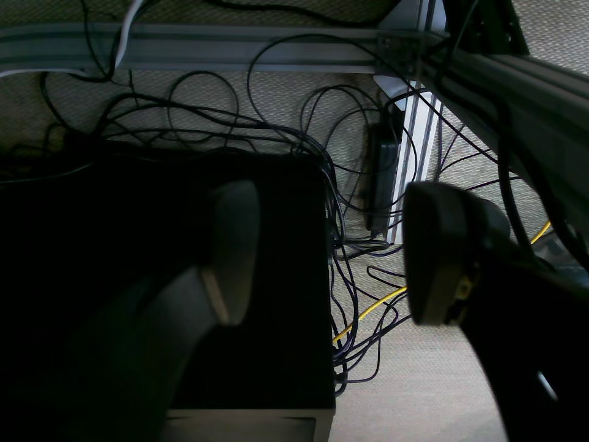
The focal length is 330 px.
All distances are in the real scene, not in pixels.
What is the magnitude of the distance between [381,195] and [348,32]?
0.28 metres

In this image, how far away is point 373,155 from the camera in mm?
604

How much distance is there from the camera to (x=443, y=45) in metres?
0.37

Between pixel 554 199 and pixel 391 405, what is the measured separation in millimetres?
1237

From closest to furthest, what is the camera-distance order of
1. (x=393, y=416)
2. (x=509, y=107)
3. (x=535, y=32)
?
(x=509, y=107)
(x=535, y=32)
(x=393, y=416)

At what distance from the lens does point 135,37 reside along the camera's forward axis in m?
0.54

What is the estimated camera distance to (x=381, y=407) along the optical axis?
120.1 cm

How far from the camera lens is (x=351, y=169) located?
2.216ft

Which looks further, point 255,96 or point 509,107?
point 255,96

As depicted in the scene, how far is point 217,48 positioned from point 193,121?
0.16 meters

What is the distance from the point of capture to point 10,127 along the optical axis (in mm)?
698

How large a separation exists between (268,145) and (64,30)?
0.35m

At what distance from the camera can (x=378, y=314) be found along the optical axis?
34.04 inches

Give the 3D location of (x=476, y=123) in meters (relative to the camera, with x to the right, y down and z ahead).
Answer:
(0.157, -0.085, 0.271)

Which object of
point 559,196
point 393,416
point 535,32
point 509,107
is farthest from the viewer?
point 393,416

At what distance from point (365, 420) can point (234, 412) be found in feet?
3.98

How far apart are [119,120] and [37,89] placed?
0.14 meters

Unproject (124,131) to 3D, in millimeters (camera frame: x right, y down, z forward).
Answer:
(-318, -169, 679)

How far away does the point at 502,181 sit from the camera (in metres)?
0.23

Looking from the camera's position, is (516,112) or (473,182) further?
(473,182)

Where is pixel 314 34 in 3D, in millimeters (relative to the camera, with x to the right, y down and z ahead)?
(31, -283, 508)

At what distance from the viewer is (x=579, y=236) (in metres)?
0.17

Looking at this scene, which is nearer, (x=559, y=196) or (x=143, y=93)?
(x=559, y=196)
